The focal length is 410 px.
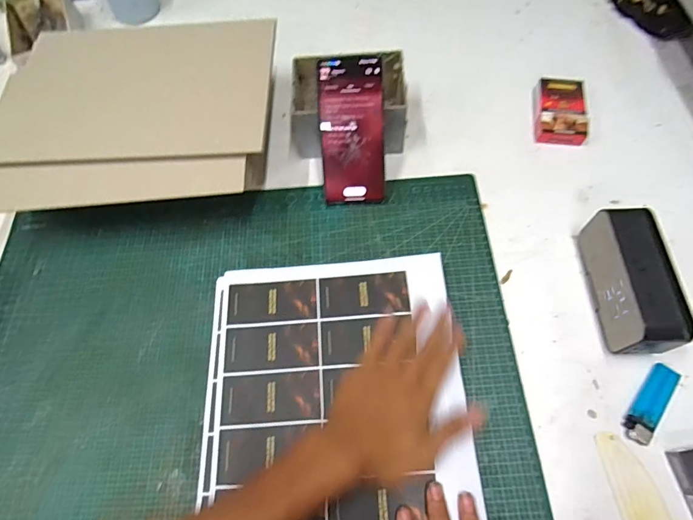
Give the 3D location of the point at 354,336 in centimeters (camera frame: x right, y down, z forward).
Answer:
(0.8, 7.8, 42.1)

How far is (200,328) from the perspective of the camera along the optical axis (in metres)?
0.457

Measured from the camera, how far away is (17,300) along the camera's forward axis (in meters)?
0.489

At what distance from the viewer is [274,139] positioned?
574 mm

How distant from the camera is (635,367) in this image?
41.0 centimetres

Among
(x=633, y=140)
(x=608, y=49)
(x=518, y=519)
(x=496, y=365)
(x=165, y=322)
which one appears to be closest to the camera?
(x=518, y=519)

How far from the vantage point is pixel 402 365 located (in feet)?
1.279

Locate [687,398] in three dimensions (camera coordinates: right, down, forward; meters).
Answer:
(0.327, 0.132, 0.396)

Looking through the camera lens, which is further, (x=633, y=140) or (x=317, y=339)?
(x=633, y=140)

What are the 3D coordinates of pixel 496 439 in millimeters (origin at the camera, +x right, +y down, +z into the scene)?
(141, 169, 389)

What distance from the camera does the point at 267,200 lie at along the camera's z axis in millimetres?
523

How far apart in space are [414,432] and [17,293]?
1.592ft

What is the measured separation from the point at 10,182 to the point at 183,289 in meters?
0.208

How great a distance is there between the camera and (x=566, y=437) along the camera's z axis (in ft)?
1.273

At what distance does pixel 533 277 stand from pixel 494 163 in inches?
6.22

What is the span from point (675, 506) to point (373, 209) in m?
0.403

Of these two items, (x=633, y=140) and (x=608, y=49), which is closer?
(x=633, y=140)

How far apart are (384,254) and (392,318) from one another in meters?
0.090

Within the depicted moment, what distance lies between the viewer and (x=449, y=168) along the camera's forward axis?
533 mm

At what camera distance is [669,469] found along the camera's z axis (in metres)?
0.369

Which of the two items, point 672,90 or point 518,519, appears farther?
point 672,90

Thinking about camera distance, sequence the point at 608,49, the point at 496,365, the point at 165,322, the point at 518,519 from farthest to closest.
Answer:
the point at 608,49 > the point at 165,322 > the point at 496,365 > the point at 518,519

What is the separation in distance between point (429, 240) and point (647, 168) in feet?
0.976
